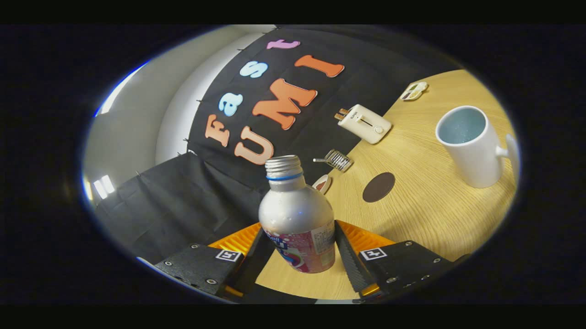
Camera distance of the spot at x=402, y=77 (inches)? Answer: Roughly 21.3 in from the viewpoint.
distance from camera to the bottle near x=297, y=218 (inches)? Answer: Estimated at 4.0 in.
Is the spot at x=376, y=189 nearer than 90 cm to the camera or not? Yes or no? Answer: yes
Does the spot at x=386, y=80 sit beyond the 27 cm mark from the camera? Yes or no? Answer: yes
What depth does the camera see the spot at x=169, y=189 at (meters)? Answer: It's about 0.899 m away.
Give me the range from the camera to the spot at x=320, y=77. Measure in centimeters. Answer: Approximately 72.2 cm.
